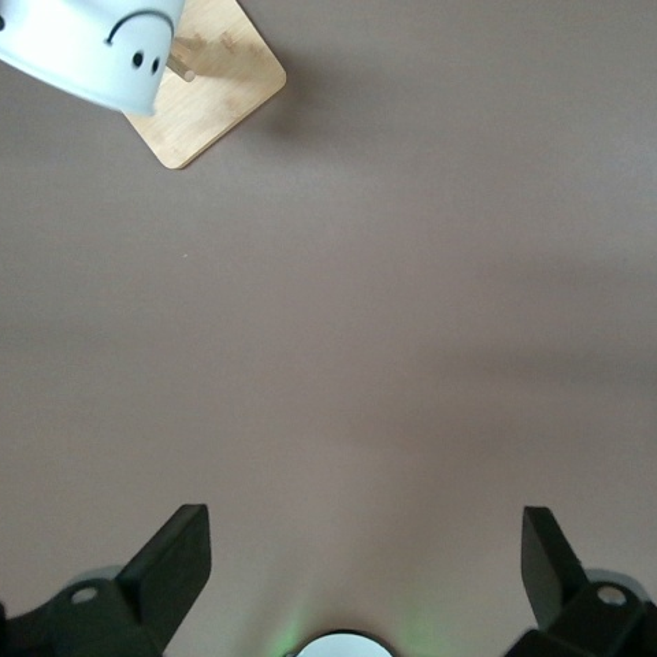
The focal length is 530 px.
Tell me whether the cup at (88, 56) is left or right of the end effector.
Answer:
Left.
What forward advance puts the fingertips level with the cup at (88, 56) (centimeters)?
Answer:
Approximately 13.0 centimeters.
